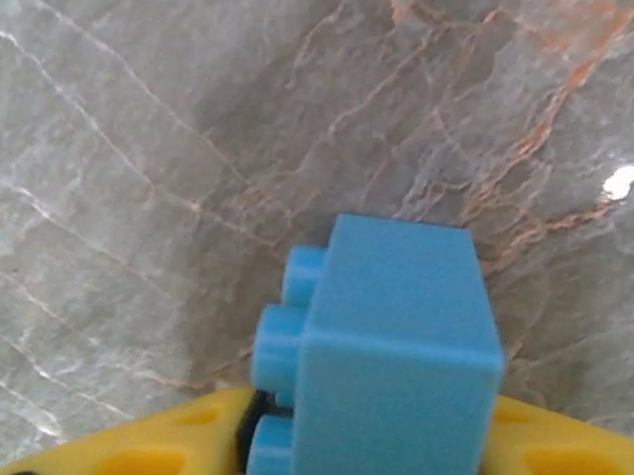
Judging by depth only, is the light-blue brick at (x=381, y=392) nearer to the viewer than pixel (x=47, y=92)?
Yes
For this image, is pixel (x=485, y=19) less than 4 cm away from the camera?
No
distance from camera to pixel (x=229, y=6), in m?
Roughly 0.072 m
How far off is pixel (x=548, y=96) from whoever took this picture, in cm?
Roughly 7.1 cm
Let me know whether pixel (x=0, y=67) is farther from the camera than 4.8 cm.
Yes
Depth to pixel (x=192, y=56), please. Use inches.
Roughly 3.0 in
